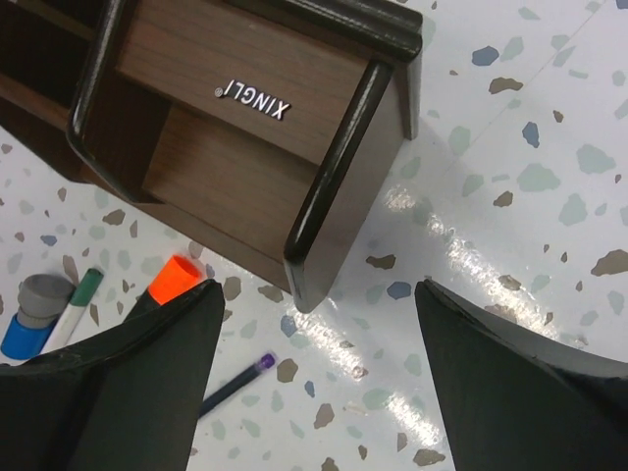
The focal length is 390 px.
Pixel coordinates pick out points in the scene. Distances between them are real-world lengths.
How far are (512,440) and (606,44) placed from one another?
0.253 metres

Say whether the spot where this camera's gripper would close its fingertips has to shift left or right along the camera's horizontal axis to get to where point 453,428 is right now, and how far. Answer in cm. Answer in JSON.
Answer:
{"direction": "right", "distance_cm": 3.9}

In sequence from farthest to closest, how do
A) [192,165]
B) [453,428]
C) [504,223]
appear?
[504,223], [192,165], [453,428]

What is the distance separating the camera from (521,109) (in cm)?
23.6

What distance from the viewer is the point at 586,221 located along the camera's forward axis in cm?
23.1

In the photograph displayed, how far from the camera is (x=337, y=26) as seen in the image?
0.389ft

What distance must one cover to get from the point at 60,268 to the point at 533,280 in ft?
1.158

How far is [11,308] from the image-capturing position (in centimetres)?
32.4

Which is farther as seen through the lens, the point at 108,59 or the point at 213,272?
the point at 213,272

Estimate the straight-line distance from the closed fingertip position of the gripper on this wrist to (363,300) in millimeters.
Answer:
118

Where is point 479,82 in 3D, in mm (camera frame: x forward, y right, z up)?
(241, 99, 100)

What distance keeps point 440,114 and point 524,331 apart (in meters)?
0.186

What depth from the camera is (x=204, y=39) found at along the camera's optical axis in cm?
13.9

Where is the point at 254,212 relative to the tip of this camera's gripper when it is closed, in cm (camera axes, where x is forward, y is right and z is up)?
(3.2, -3.0, 3.2)

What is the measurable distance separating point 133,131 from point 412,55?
127mm

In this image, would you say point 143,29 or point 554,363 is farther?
point 143,29

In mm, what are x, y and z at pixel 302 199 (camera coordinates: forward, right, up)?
(175, -9, 19)

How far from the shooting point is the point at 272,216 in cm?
18.0

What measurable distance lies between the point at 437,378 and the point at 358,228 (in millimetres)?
135

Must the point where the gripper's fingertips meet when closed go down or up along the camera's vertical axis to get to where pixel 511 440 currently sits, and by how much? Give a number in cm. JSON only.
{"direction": "down", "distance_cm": 2.1}

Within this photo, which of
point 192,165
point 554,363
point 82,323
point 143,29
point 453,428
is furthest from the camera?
point 82,323

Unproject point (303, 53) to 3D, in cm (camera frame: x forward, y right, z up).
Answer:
(13.1, -0.6, 6.4)

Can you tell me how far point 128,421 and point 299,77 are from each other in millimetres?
112

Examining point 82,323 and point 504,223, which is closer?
point 504,223

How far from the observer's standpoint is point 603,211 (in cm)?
22.9

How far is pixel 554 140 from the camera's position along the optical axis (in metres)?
0.233

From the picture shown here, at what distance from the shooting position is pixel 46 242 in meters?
0.314
